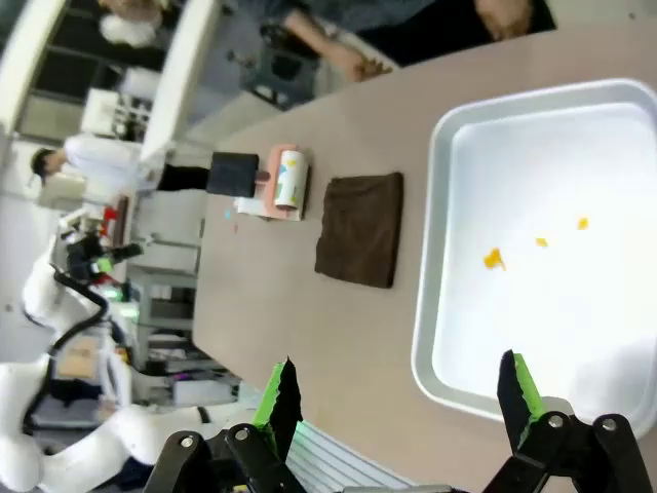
Looking through the camera, the table seen at <309, 307> is about 63cm away.
Depth comparison of the cloth seen at <360, 229> and pixel <626, 162>: the farther is the cloth seen at <360, 229>.
The camera is separated from pixel <420, 151> by 49cm.
